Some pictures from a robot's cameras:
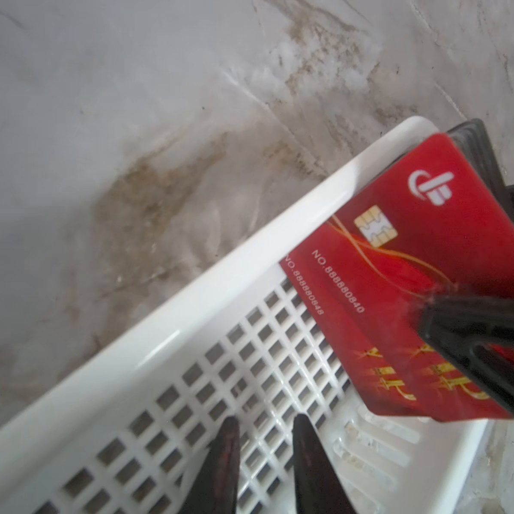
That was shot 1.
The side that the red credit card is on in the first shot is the right.
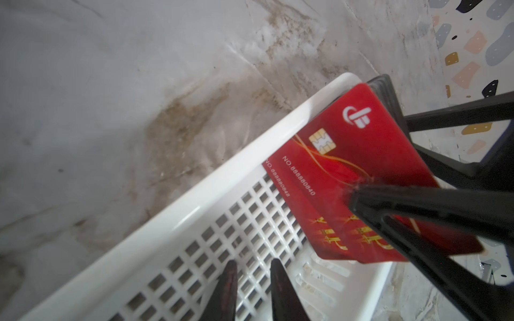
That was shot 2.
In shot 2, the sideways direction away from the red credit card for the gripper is left.
